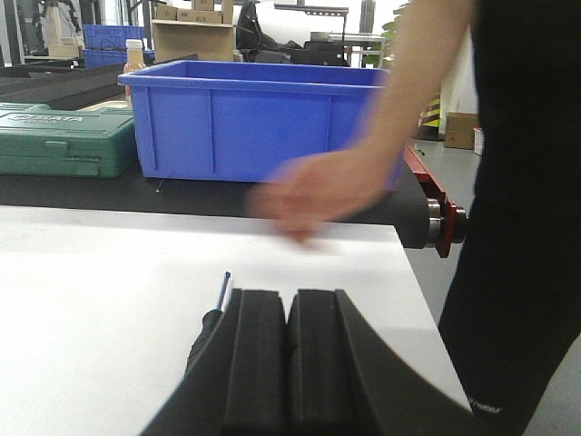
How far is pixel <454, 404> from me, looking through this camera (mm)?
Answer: 74 millimeters.
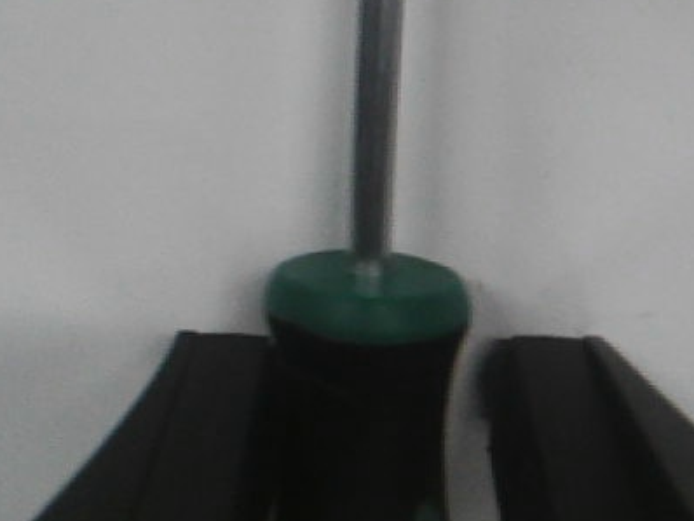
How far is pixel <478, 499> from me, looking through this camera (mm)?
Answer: 128 millimeters.
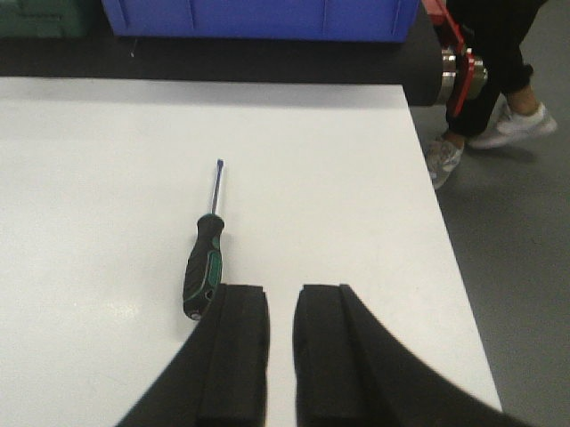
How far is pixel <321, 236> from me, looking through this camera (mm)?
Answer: 435 millimeters.
